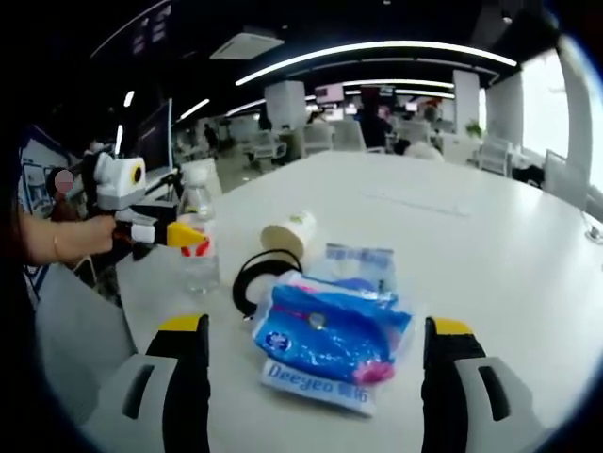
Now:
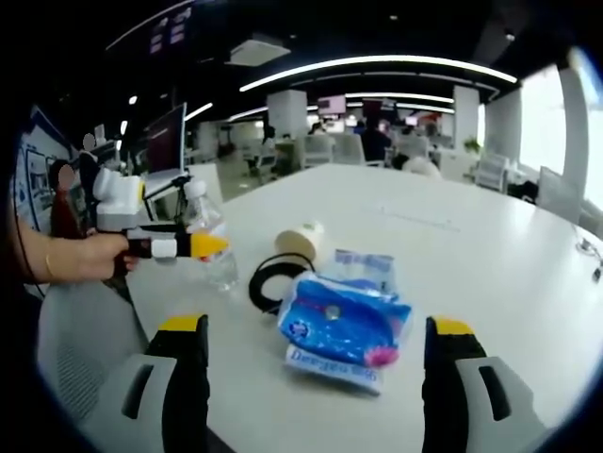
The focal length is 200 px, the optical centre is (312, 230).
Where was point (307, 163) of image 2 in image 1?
[307, 153]
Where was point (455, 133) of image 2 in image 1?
[456, 118]
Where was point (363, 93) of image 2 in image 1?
[361, 81]
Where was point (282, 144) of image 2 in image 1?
[281, 135]
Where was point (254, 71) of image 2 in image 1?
[249, 64]
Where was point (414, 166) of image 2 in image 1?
[416, 151]
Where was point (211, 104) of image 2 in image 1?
[208, 100]
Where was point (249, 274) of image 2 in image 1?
[233, 274]
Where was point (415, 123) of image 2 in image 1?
[415, 108]
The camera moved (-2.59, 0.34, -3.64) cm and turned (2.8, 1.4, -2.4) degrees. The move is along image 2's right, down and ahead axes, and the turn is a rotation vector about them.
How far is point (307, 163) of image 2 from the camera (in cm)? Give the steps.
Match in image 1: (307, 153)
Lens distortion: small
Without the rotation = (307, 153) rotated by (-2.8, -1.4, 2.4) degrees = (305, 164)
Shift in x = 305 − 307 = -2 px, too small to triangulate
Depth by eye ≈ 295.9 cm
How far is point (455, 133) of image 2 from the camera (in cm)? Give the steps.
Match in image 1: (456, 118)
Lens distortion: too large to triangulate
Depth by eye ≈ 379.7 cm
